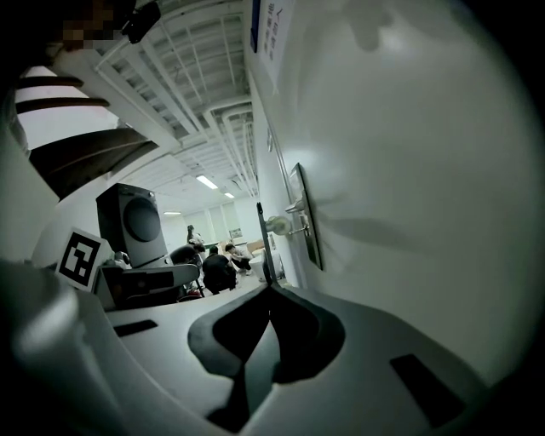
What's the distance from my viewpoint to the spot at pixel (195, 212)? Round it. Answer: 18ft
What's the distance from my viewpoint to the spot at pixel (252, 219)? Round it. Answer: 19ft
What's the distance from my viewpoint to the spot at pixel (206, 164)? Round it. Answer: 9ft
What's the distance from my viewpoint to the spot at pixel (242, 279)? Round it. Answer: 9ft
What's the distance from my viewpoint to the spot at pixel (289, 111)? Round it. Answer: 1ft
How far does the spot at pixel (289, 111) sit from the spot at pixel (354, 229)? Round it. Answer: 1ft
